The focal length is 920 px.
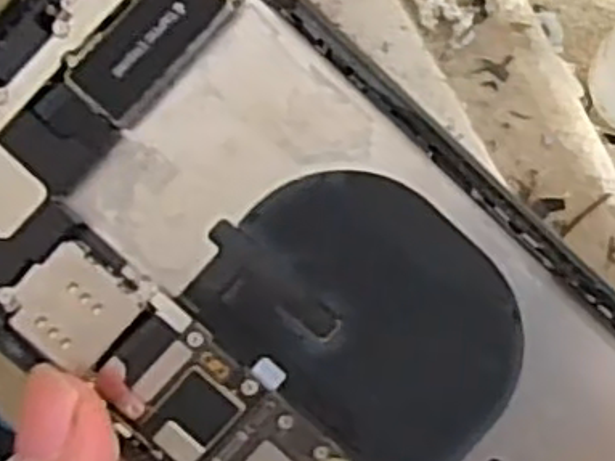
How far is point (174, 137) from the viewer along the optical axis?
0.164 m

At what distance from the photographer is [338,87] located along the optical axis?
0.160 metres

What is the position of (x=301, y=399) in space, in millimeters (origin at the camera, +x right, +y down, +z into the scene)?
(-1, 29, 159)

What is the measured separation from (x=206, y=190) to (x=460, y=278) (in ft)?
0.148

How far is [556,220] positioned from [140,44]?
98mm

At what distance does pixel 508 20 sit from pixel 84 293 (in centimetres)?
11.3

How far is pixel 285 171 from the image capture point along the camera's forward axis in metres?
0.161

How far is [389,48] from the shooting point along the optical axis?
16.3cm

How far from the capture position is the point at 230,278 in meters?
0.161

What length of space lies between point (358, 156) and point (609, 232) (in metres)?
0.078

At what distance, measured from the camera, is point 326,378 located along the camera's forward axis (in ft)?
0.523

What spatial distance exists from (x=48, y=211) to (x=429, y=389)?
2.70 inches

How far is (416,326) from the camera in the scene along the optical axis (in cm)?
15.8

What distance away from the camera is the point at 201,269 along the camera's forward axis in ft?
0.532

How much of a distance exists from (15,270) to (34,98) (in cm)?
2.8

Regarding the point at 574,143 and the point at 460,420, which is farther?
the point at 574,143

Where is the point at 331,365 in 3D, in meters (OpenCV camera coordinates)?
(0.004, 0.023, 0.160)

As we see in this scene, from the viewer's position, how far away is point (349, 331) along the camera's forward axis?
6.27 inches

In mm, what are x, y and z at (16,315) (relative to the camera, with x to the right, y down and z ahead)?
(-45, 14, 161)

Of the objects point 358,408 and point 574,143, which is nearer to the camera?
point 358,408
